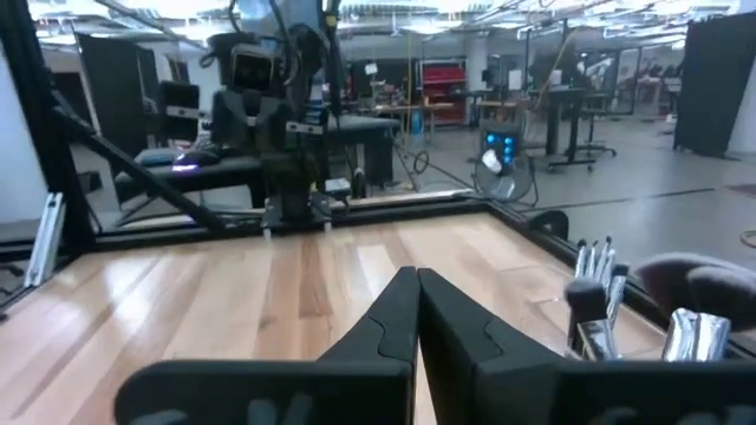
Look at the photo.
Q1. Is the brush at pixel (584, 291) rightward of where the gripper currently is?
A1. yes

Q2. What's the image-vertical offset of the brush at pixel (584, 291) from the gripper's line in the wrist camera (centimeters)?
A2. down: 6.5cm

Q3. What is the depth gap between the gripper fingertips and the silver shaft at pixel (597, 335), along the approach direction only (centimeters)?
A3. 8.6cm

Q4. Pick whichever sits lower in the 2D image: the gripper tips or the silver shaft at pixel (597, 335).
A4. the silver shaft at pixel (597, 335)

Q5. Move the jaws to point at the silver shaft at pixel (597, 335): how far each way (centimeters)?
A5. right: 11.5cm, down: 8.7cm

